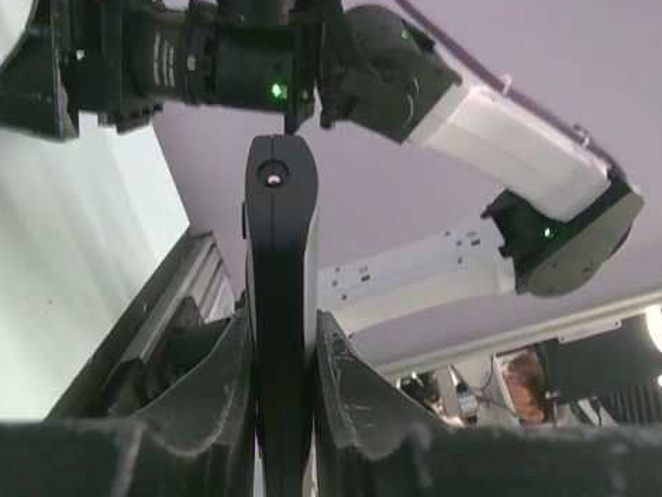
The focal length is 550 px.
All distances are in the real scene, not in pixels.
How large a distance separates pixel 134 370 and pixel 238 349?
392 millimetres

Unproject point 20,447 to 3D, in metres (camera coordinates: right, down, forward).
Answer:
(-0.019, 0.012, 0.032)

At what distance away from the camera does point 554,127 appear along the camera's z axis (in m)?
0.436

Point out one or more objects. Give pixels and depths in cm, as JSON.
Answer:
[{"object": "remote", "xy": [279, 271], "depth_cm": 9.7}]

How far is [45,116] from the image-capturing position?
0.320 meters

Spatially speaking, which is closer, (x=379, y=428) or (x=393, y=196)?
(x=379, y=428)

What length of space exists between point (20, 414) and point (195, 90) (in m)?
0.223

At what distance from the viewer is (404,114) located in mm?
353

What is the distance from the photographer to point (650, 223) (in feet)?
2.817

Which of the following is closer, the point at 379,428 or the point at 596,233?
the point at 379,428

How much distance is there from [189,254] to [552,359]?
672 mm

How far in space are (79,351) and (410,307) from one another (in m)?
0.289

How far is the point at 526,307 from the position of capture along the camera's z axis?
2.984 ft

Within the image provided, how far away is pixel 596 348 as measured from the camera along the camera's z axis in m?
0.993

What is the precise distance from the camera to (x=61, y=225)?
0.419 meters

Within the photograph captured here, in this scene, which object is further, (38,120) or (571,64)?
(571,64)

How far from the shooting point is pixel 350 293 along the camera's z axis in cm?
51.5

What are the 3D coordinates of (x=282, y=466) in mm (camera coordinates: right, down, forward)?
(-10, 46, 117)
